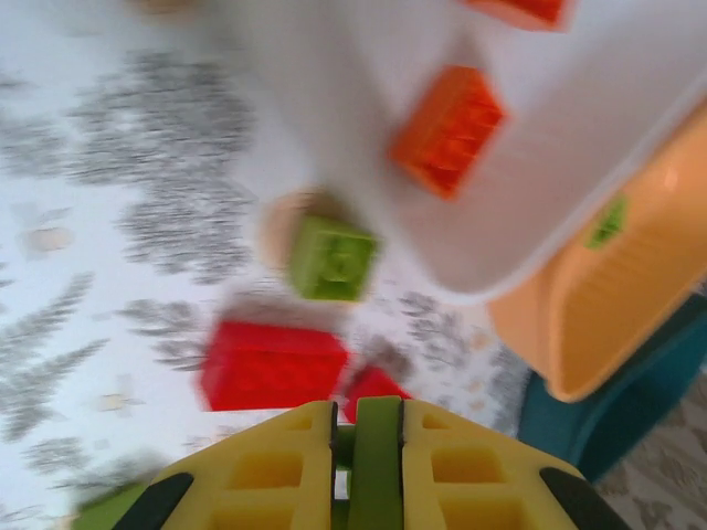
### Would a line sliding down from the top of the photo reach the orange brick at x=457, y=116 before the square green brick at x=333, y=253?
yes

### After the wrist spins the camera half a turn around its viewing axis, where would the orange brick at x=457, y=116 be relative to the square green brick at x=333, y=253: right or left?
left

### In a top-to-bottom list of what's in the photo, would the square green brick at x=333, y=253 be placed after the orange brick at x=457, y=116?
yes

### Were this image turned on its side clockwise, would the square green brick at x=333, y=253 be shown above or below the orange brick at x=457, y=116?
above

